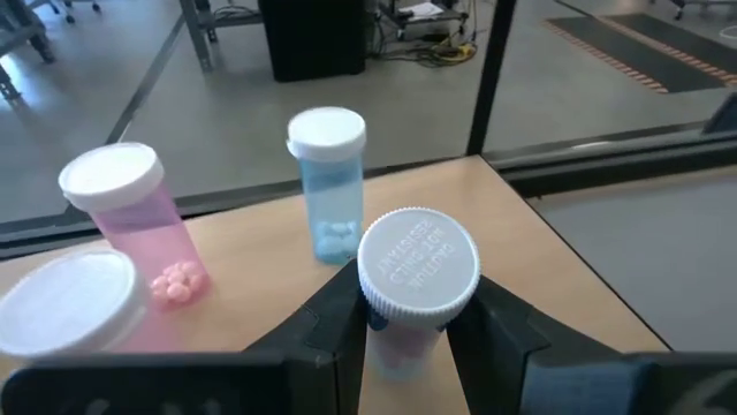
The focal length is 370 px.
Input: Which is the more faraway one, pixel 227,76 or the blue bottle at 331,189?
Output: Pixel 227,76
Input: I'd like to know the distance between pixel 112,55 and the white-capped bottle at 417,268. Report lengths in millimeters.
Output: 3420 mm
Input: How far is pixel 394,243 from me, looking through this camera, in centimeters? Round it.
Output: 8 cm
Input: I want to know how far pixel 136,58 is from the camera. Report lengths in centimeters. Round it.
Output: 265 cm
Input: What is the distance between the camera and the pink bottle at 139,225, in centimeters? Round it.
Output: 12 cm
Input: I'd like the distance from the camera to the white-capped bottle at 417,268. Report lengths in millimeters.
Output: 80 mm
